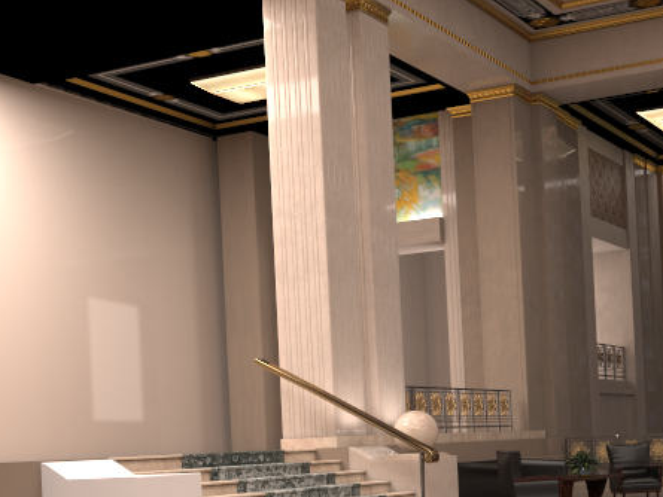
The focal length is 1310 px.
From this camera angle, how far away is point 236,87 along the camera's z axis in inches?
784

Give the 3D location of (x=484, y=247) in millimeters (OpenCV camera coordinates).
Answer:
(2357, -10, 20222)

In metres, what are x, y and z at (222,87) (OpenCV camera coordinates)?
(-1.57, -2.33, 19.99)

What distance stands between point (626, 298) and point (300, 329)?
37.0 ft

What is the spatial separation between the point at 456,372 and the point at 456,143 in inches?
145

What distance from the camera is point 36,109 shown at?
19.6m

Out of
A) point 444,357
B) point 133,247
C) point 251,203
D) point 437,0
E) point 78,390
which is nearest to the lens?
point 437,0

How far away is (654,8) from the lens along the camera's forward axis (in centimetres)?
1973

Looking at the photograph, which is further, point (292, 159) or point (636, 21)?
point (636, 21)

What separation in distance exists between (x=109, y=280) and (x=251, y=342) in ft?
9.56

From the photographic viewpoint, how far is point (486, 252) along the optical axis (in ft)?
66.3

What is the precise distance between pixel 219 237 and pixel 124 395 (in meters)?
3.85

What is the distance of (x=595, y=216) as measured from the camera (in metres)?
23.3

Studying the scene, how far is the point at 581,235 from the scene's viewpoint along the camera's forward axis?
22.4 metres

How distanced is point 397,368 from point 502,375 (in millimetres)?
4196

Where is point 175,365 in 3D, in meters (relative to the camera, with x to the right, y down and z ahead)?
(-2.53, 1.91, 21.52)

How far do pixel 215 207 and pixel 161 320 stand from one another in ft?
8.56

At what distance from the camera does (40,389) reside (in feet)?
61.8

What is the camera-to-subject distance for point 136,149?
21.4 m

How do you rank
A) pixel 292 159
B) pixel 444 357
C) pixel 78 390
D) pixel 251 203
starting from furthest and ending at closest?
pixel 444 357
pixel 251 203
pixel 78 390
pixel 292 159

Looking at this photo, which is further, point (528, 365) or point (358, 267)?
point (528, 365)

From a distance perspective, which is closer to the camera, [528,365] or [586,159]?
[528,365]

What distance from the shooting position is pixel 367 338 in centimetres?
1574
